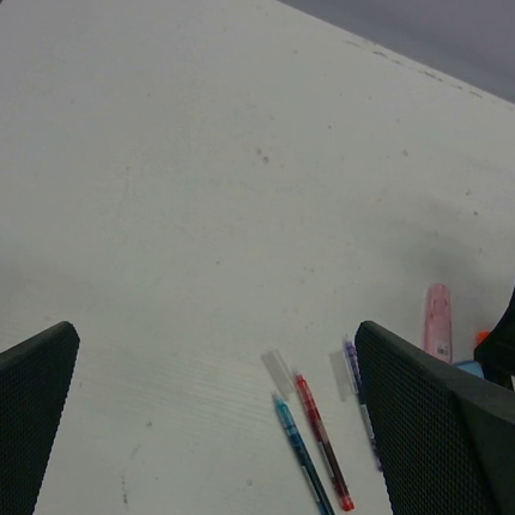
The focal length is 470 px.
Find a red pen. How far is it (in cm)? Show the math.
Location: (307, 399)
Opposite edges: (296, 370), (348, 509)
Size in pixels = sqrt((348 - 296)^2 + (509 - 370)^2) = 148 px
Physical size: about 11.9 cm
Depth = focal length * physical size / size in pixels = 470 * 11.9 / 148 = 37.8 cm
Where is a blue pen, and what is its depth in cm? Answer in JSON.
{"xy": [320, 496], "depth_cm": 37.6}
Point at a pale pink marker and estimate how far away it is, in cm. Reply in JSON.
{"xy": [437, 331], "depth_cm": 46.3}
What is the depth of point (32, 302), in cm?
37.5
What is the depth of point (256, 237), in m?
0.453
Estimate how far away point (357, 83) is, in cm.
56.8
